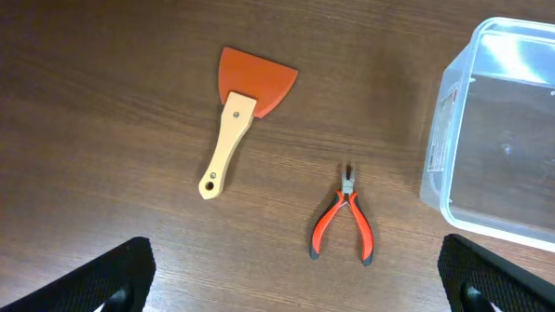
(1) To bring the wooden handle over to the container at (509,173), does the robot need to move it down or up in the image?
Solution: down
(2) Which direction, right or left, would a robot push the container at (509,173) to get it to the wooden handle?
Solution: left
